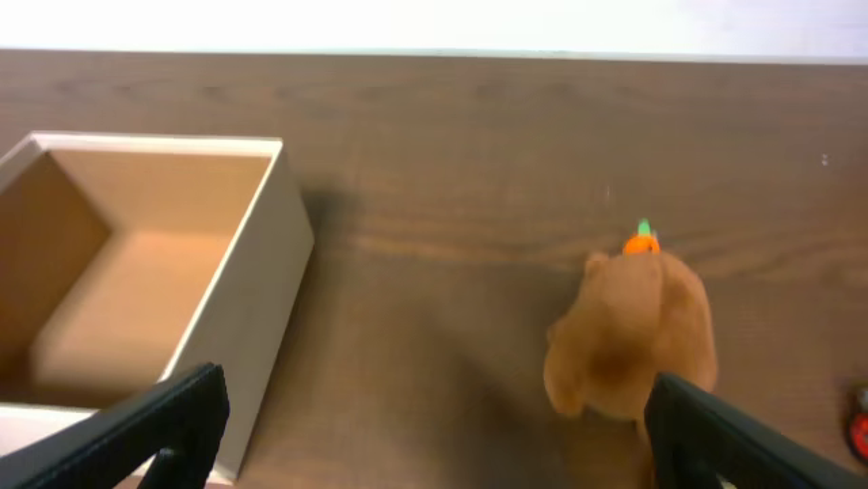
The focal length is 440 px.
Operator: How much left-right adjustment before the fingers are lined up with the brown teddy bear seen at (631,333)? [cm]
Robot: 10.1 cm right, more or less.
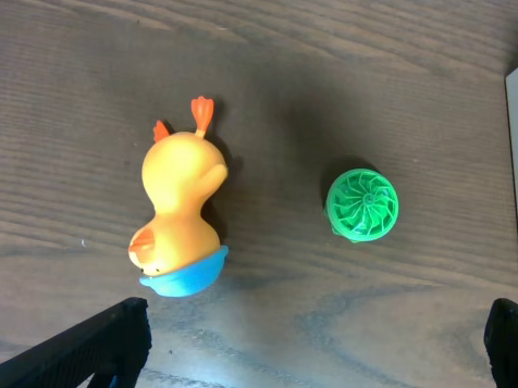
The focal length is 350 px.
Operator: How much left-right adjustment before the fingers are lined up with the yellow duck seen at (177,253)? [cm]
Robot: 7.7 cm left, more or less.
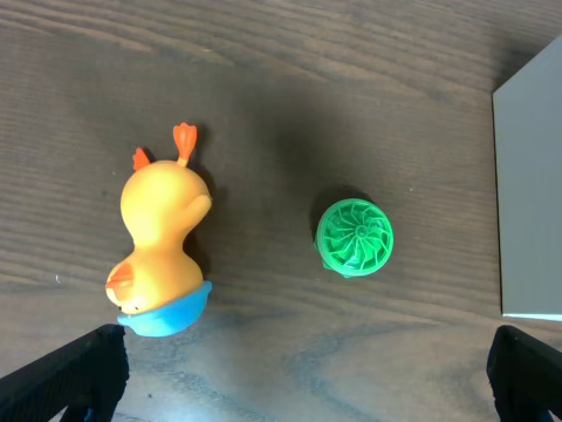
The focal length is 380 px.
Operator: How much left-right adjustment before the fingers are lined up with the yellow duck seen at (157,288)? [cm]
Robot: 7.8 cm left, more or less.
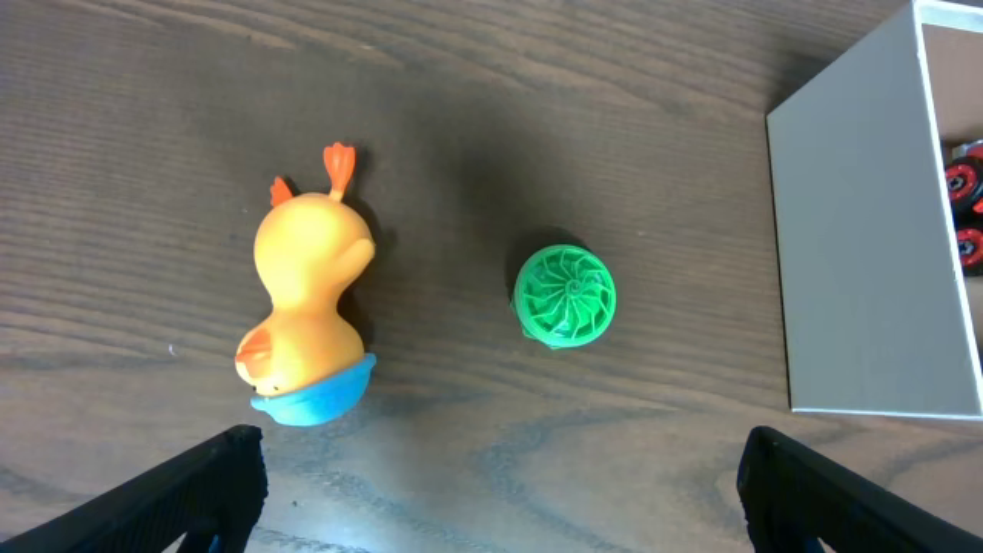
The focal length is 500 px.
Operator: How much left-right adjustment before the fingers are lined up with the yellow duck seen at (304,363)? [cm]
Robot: 7.7 cm left, more or less.
